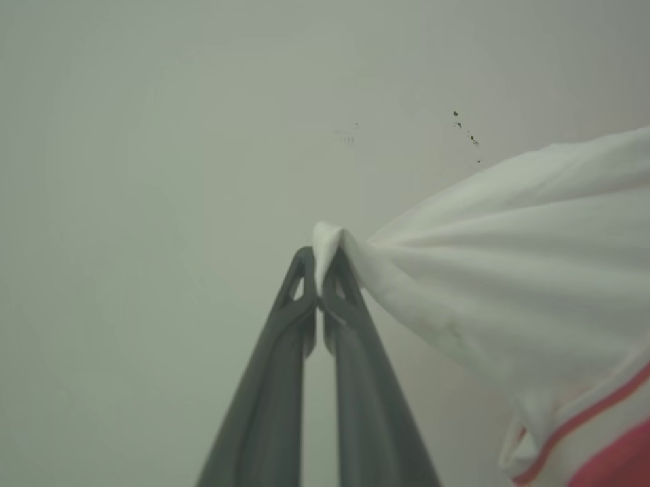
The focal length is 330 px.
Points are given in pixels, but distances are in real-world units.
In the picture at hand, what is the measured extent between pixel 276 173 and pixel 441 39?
196 millimetres

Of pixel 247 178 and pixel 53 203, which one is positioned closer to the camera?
pixel 247 178

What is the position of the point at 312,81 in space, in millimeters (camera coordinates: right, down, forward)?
(-11, -152, 306)

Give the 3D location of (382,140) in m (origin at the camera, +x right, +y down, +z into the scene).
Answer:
(0.051, -0.092, 0.290)

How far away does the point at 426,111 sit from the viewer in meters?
0.28

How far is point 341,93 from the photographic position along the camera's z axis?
11.82 inches

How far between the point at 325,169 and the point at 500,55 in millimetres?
188

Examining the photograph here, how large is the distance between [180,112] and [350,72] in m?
0.17

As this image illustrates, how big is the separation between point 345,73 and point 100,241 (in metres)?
0.31

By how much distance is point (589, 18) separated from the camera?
293 millimetres

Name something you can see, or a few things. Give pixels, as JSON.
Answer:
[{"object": "garment", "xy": [577, 270]}]

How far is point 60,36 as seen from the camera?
0.37 meters

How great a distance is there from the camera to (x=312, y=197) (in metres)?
0.30

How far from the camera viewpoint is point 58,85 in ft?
1.20

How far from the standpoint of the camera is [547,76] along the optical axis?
277 mm

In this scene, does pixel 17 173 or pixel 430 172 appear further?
pixel 17 173

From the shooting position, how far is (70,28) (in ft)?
1.20
